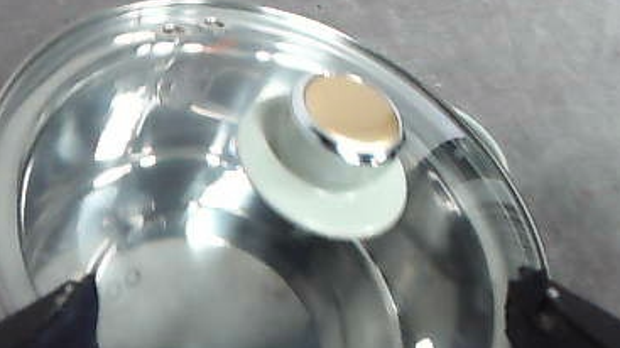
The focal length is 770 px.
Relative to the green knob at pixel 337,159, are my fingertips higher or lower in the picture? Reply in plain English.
The fingertips are lower in the picture.
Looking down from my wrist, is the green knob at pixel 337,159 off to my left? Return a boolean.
false
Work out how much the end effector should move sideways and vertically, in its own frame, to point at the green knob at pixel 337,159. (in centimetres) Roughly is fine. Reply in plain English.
It's 1 centimetre right and 3 centimetres down in the gripper's frame.
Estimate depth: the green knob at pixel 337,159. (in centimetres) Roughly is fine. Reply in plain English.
Close to 27 centimetres.
